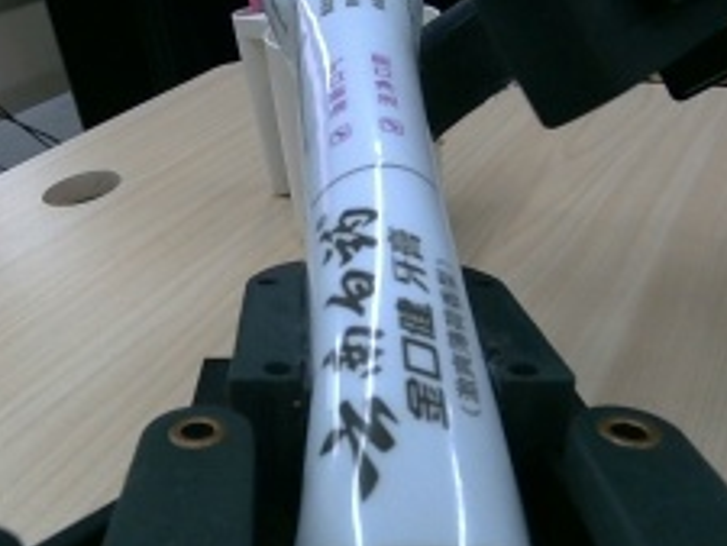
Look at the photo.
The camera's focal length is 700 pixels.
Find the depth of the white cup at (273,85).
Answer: ~0.299 m
